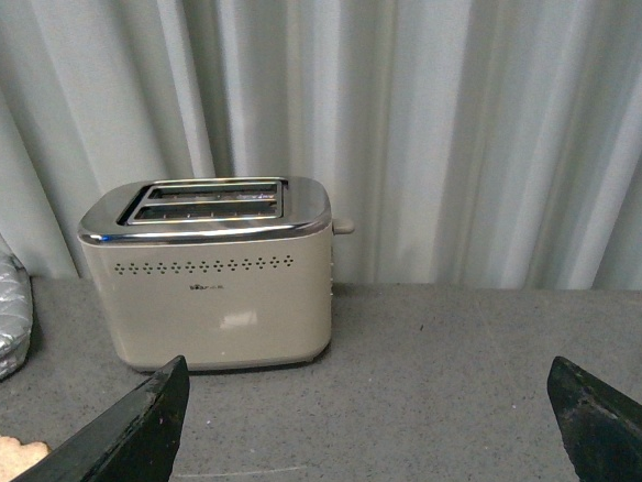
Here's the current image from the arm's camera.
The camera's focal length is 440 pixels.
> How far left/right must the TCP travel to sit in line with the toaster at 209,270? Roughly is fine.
Roughly 12 cm left for the toaster at 209,270.
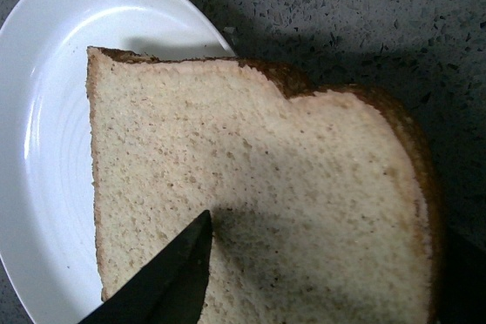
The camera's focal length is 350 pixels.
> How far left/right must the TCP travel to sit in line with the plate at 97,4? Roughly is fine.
Roughly 8 cm left for the plate at 97,4.
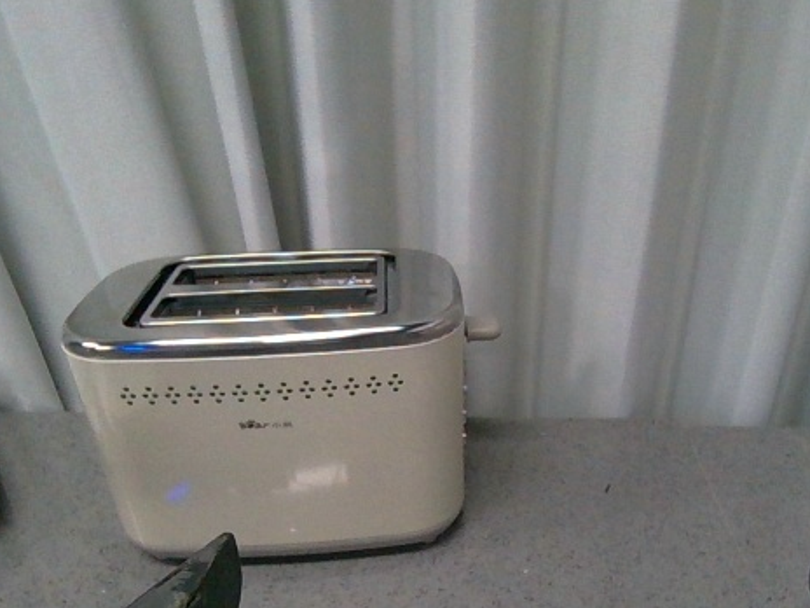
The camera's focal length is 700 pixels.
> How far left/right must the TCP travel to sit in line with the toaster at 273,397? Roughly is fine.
Roughly 12 cm left for the toaster at 273,397.
